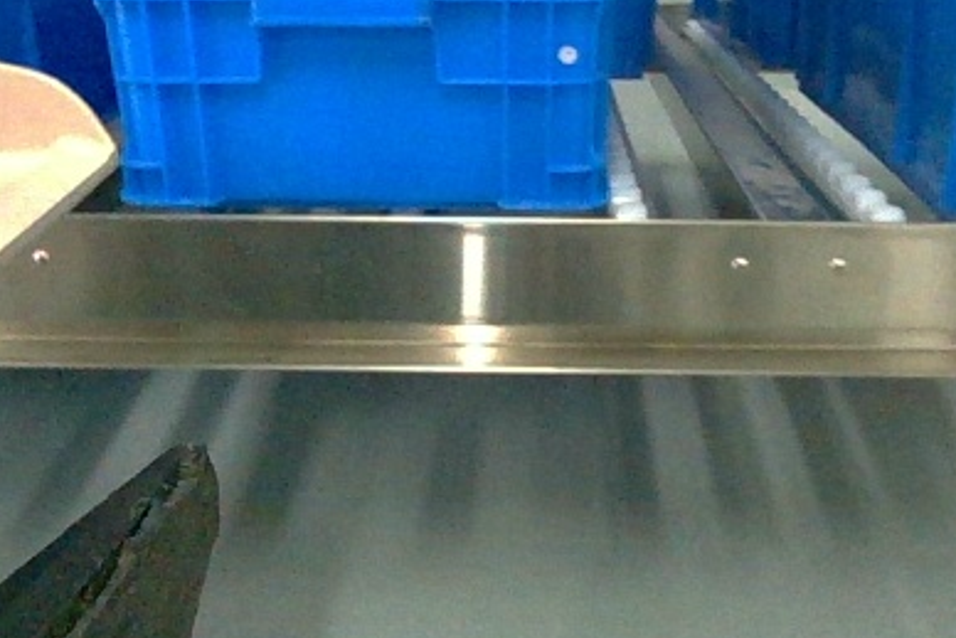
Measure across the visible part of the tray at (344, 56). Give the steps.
Real size ≈ 28.8 cm
Opposite edges: (112, 56), (612, 56)
Size in pixels = 612 - 112 = 500 px
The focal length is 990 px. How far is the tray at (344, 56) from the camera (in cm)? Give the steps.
Depth = focal length * real size / size in pixels = 990 * 28.8 / 500 = 57.0 cm
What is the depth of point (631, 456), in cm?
95.4
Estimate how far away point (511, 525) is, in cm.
87.4
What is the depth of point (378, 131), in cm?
58.5
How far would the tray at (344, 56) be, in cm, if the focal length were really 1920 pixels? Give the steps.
Depth = focal length * real size / size in pixels = 1920 * 28.8 / 500 = 110.6 cm
